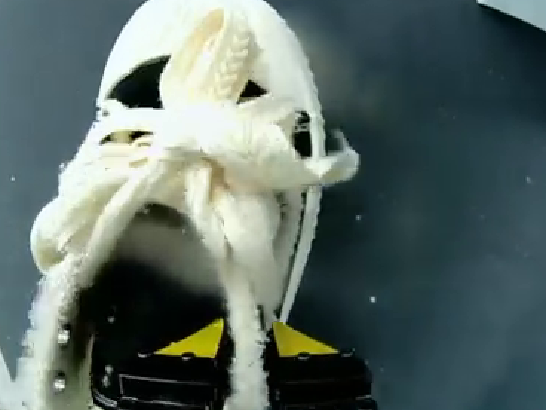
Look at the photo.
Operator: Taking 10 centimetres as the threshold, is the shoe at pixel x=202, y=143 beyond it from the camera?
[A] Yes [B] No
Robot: [B]
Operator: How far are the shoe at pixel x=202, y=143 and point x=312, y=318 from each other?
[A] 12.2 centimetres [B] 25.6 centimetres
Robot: [A]
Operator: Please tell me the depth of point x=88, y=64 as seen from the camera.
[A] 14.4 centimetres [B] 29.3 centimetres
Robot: [A]
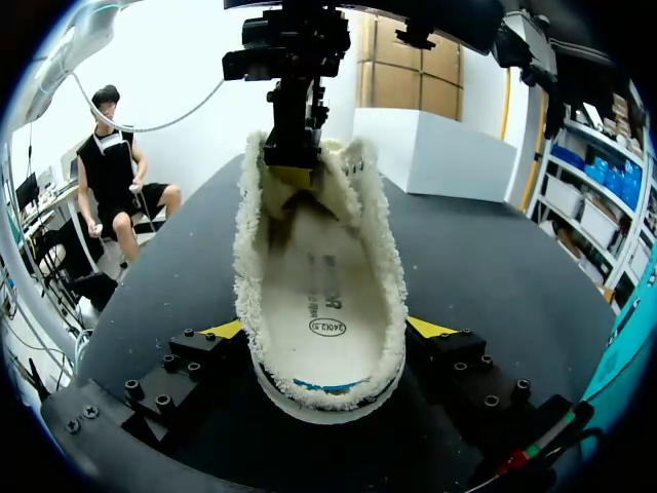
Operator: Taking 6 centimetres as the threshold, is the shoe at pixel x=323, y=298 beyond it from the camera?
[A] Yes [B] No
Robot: [A]
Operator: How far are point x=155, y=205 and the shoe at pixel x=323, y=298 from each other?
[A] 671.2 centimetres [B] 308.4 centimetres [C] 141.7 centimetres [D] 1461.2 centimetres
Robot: [C]
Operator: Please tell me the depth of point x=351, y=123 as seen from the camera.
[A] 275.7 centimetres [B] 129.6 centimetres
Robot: [B]
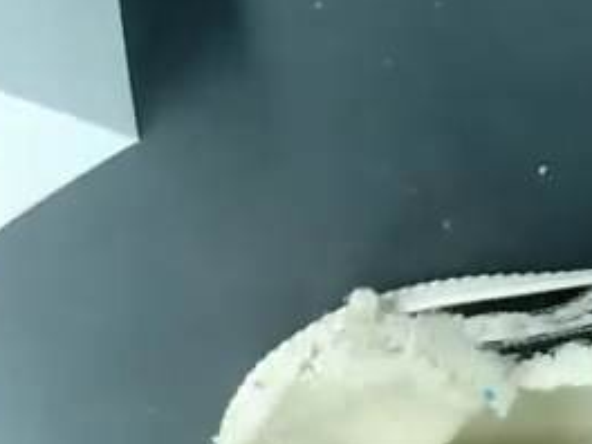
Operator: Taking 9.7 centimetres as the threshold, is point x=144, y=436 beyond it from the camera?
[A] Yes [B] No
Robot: [A]
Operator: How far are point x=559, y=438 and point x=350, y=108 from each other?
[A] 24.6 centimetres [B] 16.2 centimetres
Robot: [B]
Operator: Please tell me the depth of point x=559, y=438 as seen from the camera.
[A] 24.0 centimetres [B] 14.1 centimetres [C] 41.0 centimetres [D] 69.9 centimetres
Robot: [B]
